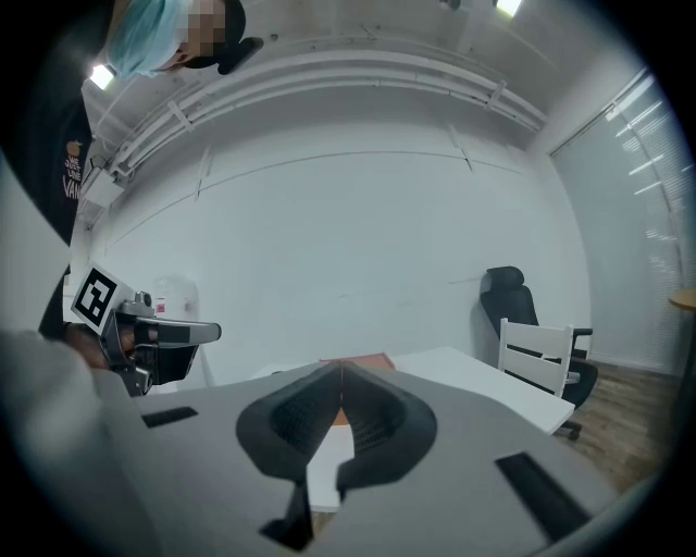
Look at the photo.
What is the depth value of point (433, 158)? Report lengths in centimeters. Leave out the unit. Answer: 111
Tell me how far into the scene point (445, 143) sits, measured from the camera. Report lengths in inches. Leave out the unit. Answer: 45
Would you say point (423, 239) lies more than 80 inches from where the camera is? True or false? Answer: false
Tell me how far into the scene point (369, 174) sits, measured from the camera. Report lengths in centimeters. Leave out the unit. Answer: 110
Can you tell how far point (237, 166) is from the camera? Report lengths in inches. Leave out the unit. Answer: 46
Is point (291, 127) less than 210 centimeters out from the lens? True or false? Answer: true
